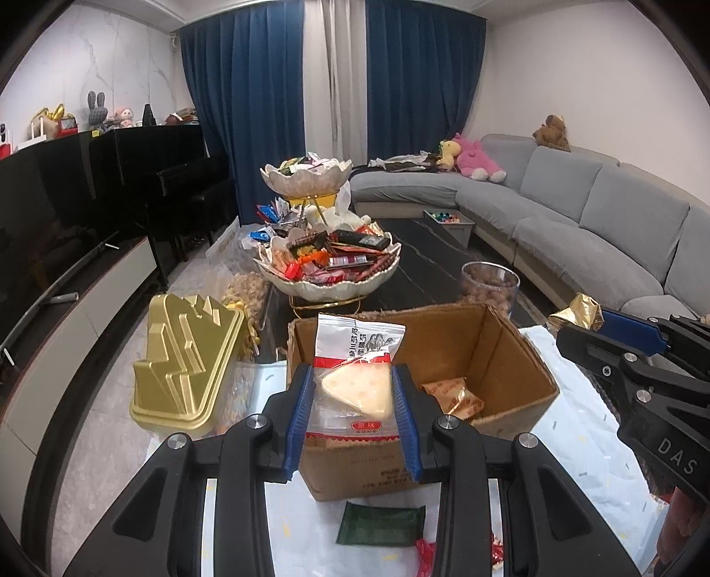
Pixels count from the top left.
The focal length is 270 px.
Query: Is the camera more than 2 metres away from the black piano at (x=147, y=178)? Write 1 for yes and 0 for no.
Result: 0
Query: Depth to point (x=320, y=375), please. Measure in metres. Roughly is fine. Leave out the unit.
Result: 0.12
Query: I wonder if point (x=146, y=241) is further away from the camera than point (x=386, y=143). Write 1 for yes and 0 for no.
Result: 0
Query: What's the difference between how far point (x=569, y=300) is and how far point (x=242, y=336) is from the camera? Measure in metres. Roughly is fine. Leave out the unit.
Result: 0.50
Query: Estimate the true distance between point (x=569, y=300) and the black piano at (x=147, y=178). Measure in metres. Roughly is fine. Leave out the unit.
Result: 2.18
